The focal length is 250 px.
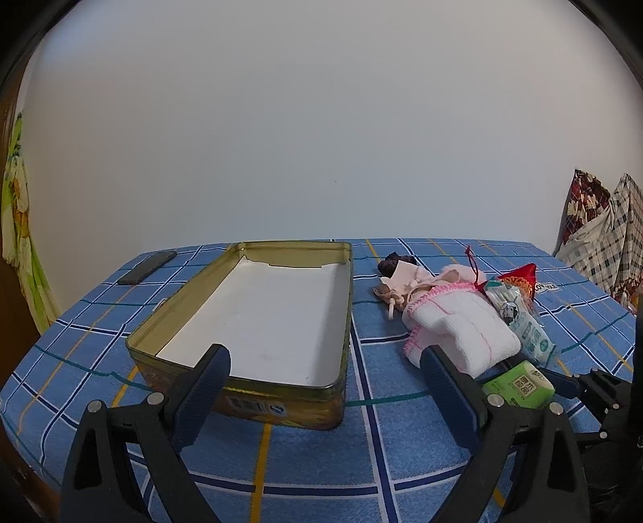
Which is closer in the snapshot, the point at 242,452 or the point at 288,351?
the point at 242,452

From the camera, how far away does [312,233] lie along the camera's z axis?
0.567 meters

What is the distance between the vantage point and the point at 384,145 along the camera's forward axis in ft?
1.576

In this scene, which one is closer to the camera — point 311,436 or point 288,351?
point 311,436

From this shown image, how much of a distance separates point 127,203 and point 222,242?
317mm

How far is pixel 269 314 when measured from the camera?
0.944 ft

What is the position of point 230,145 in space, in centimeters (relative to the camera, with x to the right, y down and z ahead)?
(-20.7, -29.3, 46.6)

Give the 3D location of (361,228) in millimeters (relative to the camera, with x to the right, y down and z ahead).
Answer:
(88, -115, 566)

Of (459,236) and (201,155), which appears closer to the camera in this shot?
(201,155)

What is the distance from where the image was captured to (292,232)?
1.850ft

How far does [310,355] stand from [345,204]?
39.7 centimetres

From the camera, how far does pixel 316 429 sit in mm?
156

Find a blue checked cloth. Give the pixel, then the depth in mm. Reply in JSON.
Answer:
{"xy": [306, 455], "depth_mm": 137}

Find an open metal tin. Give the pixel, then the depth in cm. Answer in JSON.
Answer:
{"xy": [241, 402], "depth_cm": 15.3}

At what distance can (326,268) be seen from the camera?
1.303 ft

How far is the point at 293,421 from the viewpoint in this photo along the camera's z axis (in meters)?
0.154

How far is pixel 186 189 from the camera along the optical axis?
501 millimetres

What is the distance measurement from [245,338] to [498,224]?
2.295ft

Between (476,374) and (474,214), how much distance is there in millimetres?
559
